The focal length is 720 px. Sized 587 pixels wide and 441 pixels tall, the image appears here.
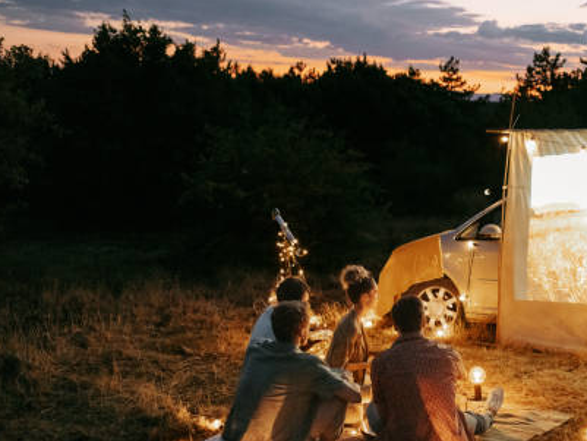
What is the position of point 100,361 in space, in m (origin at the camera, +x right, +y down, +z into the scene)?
(-2.14, 1.56, 8.03)

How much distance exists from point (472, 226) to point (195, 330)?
12.6ft

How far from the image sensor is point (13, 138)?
42.4ft

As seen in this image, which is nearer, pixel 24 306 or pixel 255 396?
pixel 255 396

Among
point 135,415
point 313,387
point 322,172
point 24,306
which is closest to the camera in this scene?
point 313,387

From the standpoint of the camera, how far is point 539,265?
25.9 feet

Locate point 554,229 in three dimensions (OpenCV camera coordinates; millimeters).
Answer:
(2916, 96, 7856)

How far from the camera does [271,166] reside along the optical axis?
50.6 feet

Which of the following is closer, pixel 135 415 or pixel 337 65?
pixel 135 415

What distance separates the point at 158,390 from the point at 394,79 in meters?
27.9

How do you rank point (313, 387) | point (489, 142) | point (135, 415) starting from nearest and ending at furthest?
point (313, 387) < point (135, 415) < point (489, 142)

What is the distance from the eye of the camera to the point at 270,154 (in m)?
15.4

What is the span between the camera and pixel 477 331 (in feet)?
29.1

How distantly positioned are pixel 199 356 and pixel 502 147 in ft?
80.8

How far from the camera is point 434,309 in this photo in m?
8.90

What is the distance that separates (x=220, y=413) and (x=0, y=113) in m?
8.57

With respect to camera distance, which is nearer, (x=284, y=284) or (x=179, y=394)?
(x=284, y=284)

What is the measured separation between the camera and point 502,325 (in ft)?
26.7

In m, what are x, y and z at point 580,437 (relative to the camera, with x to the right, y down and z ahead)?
(2.26, 1.70, 5.45)

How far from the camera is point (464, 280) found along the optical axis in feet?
28.4

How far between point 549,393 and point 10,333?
639 centimetres

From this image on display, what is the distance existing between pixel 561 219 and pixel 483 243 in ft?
3.51

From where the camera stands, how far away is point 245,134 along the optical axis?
1636cm
